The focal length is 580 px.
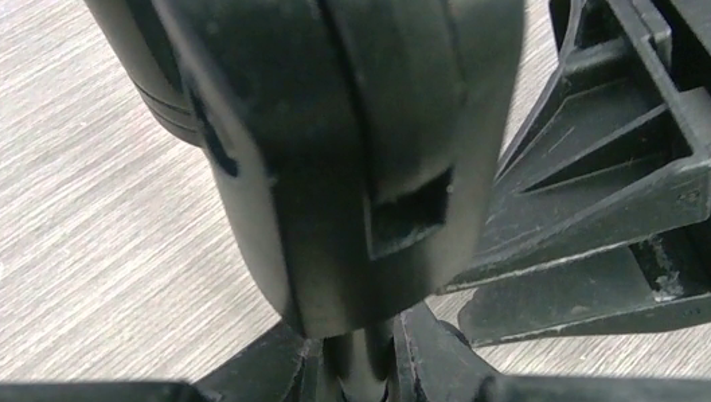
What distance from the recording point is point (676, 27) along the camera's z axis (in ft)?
0.58

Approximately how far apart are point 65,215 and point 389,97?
344 mm

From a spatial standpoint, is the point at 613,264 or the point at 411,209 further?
the point at 613,264

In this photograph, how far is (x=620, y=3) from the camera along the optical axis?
18.5cm

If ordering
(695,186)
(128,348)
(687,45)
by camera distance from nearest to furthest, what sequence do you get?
(695,186) < (687,45) < (128,348)

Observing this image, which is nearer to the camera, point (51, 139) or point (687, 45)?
point (687, 45)

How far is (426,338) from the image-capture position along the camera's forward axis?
100mm

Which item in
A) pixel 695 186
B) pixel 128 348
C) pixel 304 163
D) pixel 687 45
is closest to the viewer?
pixel 304 163

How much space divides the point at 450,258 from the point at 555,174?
0.341ft

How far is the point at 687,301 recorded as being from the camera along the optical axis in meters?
0.17

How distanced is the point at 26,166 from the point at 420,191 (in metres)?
0.37

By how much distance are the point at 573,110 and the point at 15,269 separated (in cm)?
30.9

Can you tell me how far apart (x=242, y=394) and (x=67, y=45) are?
39.9 cm

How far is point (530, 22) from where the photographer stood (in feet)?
1.40

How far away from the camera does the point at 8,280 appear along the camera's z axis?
12.95 inches

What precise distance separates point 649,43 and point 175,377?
267 millimetres

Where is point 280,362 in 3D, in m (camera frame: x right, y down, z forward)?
(-0.012, 0.025, 0.089)

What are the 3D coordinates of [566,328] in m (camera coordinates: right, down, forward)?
(0.067, 0.040, 0.179)

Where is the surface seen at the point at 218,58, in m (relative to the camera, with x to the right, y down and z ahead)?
(-0.011, -0.012, 0.049)

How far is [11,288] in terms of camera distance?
12.86 inches

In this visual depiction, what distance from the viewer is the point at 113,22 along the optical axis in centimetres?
7.5

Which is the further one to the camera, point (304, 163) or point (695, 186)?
point (695, 186)

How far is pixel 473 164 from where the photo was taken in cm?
6.3
